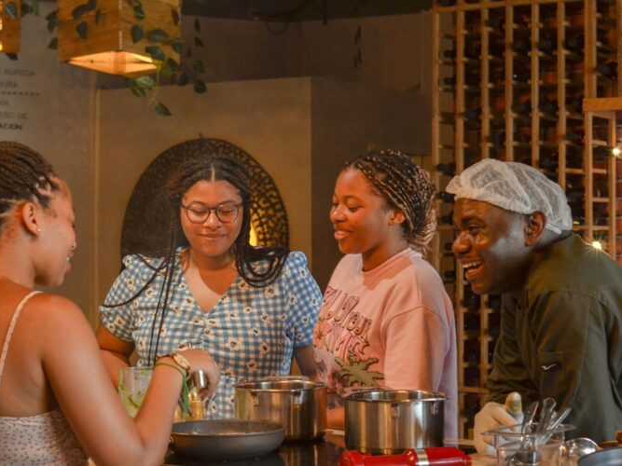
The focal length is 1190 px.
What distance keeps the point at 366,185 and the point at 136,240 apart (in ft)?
13.8

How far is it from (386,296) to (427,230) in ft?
1.06

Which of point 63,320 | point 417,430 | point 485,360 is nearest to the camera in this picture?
point 63,320

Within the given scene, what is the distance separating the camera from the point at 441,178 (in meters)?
6.84

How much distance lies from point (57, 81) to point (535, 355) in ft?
16.1

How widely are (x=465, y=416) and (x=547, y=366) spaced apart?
3.18 meters

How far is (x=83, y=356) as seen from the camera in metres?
1.90

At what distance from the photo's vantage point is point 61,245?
2042mm

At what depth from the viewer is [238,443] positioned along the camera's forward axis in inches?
92.2

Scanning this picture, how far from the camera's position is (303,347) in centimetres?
336

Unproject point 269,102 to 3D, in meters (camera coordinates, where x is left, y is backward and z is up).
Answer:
(0.23, -6.83, 0.75)

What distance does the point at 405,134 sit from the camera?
7361 millimetres

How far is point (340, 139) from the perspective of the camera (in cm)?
690

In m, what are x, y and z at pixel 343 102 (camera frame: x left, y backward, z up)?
(-0.19, -6.91, 0.75)

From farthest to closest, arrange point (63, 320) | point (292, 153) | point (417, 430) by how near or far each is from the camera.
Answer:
point (292, 153), point (417, 430), point (63, 320)

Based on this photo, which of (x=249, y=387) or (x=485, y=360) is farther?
(x=485, y=360)

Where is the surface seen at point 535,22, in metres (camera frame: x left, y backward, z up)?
(-1.03, -5.44, 0.96)

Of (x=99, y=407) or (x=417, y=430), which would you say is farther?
(x=417, y=430)

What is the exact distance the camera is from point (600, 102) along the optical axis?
5.23 m

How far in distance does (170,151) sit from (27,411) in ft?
17.0

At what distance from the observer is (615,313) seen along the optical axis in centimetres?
248

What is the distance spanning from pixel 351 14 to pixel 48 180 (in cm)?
592

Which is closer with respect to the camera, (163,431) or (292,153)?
(163,431)
